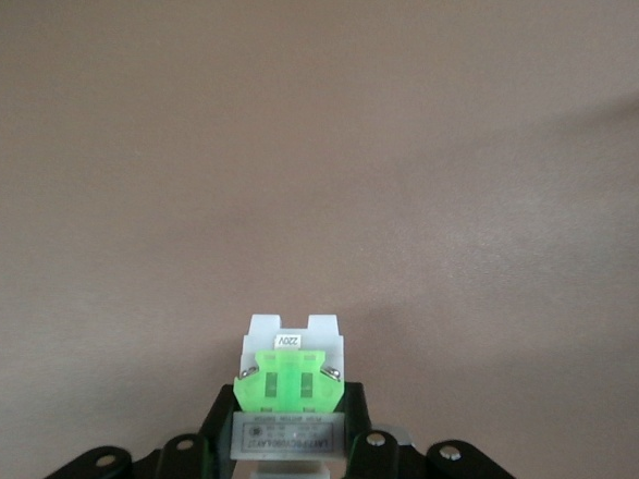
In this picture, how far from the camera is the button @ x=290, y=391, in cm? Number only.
14.3
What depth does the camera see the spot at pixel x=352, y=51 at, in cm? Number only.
23.8
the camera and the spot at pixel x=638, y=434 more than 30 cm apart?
no
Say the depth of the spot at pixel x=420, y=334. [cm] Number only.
21.0
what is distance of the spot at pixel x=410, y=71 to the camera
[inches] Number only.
9.3
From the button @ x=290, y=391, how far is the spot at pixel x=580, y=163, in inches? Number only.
7.6
